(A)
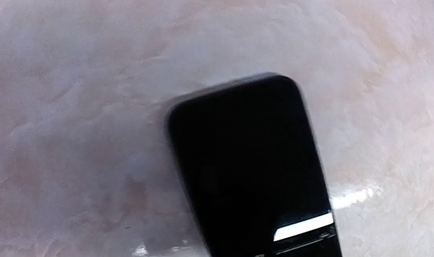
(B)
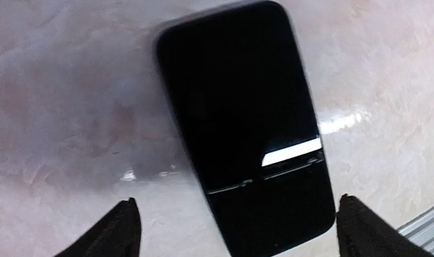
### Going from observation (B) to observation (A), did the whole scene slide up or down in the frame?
down

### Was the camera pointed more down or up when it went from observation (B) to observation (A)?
up

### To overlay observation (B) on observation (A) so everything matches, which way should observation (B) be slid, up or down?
down

